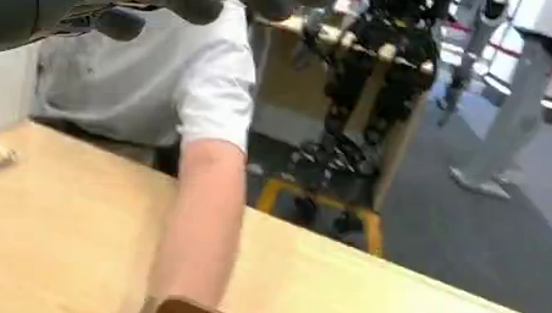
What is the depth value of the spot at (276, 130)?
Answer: about 114.5 in
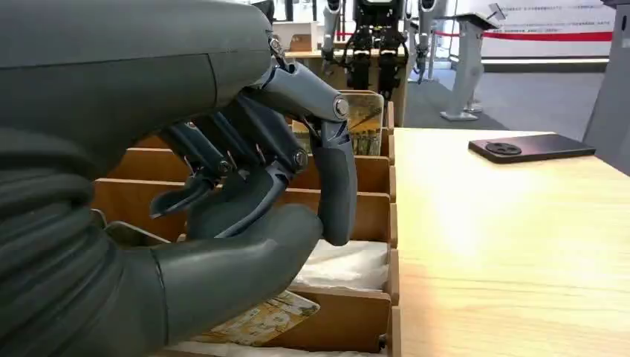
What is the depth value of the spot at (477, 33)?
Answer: about 114.7 in
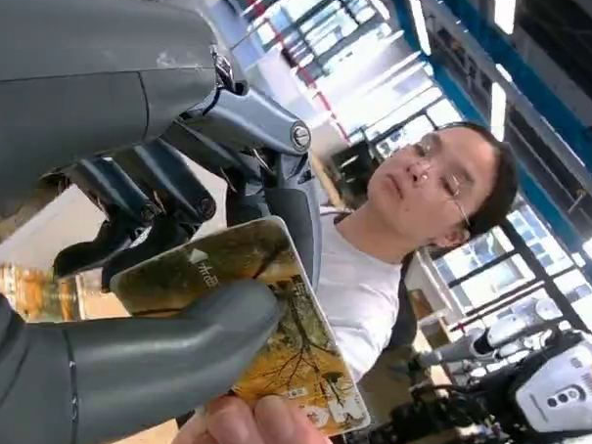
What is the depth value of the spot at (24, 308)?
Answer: about 14.7 in
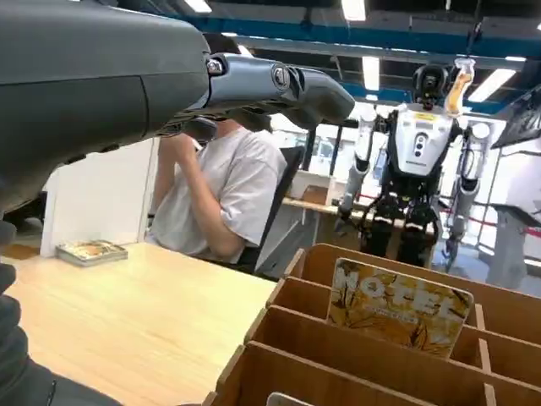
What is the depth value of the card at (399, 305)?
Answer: about 5.4 in
